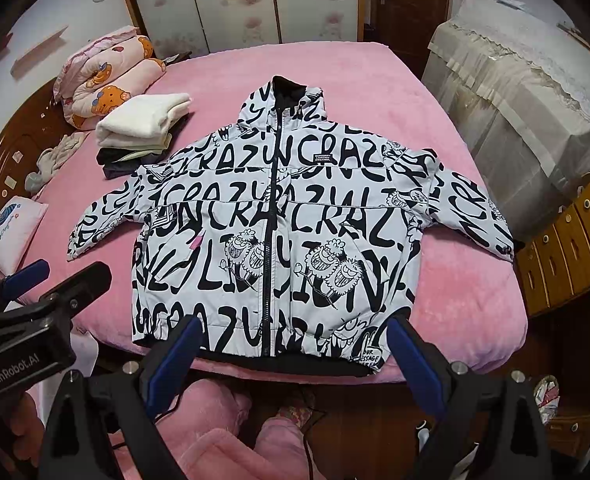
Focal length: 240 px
How far is the surface at (306, 82) from me, looking through this camera? Roughly is fine. Say it as you would aloud.
Answer:
eighty-two centimetres
Please tell me the depth of the surface at (226, 103) as seen from the camera. Roughly is fine. Say it as you would aloud.
Answer:
seventy-nine centimetres
Please give distance of the surface at (382, 408) from the surface at (172, 246). Roughly is fine. Say it as you would aloud.
Answer:
ninety-one centimetres
How far into the scene is the surface at (476, 286), counting from the camera? Roughly is fine. Say it as you would aloud.
Answer:
thirty-seven centimetres
Tell me the depth offset from the surface at (463, 332) to the surface at (373, 150). Roughly is fine. Say it as you would aloud.
Answer:
twenty centimetres
